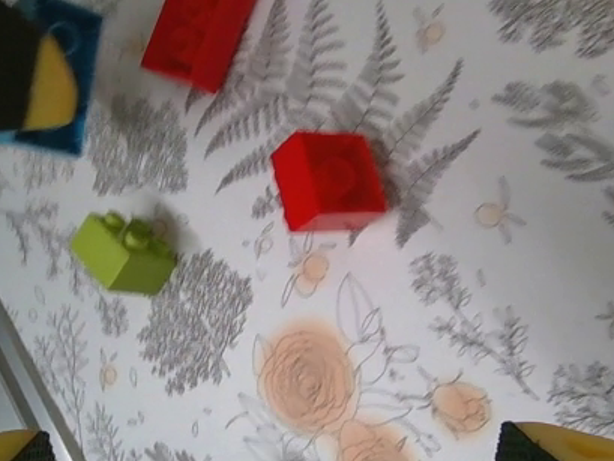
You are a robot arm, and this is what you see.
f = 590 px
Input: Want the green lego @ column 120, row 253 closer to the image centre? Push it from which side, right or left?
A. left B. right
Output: A
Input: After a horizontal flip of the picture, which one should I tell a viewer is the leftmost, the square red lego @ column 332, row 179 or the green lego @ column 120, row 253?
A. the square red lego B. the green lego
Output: A
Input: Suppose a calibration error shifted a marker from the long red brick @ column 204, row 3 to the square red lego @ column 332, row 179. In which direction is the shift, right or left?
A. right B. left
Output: A
